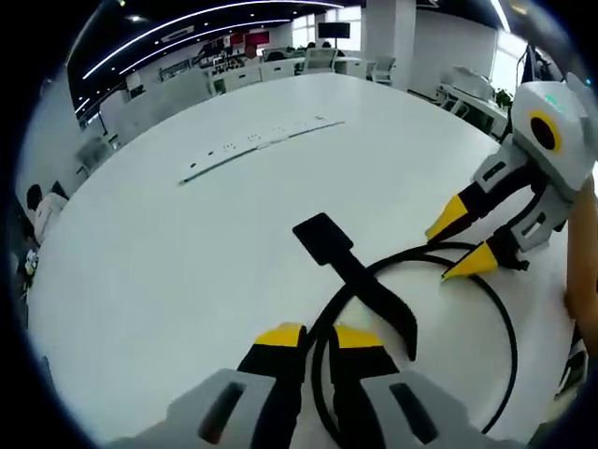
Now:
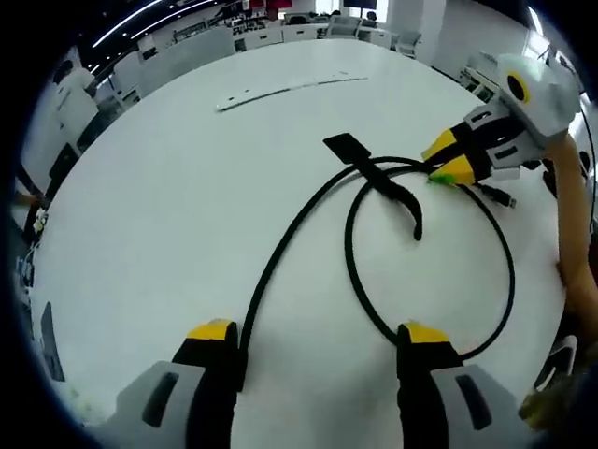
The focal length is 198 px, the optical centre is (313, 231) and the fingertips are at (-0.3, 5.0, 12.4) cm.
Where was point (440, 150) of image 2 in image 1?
[448, 225]
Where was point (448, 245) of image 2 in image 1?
[447, 351]
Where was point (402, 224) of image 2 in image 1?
[392, 341]
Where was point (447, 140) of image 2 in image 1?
[456, 212]
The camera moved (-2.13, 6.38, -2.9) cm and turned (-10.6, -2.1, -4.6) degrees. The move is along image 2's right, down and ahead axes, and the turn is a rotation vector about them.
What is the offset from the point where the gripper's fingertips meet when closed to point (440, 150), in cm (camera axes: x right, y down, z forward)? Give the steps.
In image 1: (448, 225)
Lens distortion: too large to triangulate
Estimated depth ~ 15.7 cm
Right of the camera ~ 12.9 cm
Down from the camera ~ -8.2 cm
Offset = (right, down, depth) - fingertips = (12.9, -8.2, 15.7) - (-0.3, 5.0, 12.4) = (13.2, -13.2, 3.3) cm
Is that point where the fingertips would close? no
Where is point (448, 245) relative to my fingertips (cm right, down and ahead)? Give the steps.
In image 1: (447, 351)
Lens distortion: too large to triangulate
Estimated depth ~ 14.3 cm
Right of the camera ~ 11.8 cm
Down from the camera ~ 1.3 cm
Offset = (right, down, depth) - fingertips = (11.8, 1.3, 14.3) - (-0.3, 5.0, 12.4) = (12.1, -3.7, 1.9) cm
Is that point where the fingertips would close? no
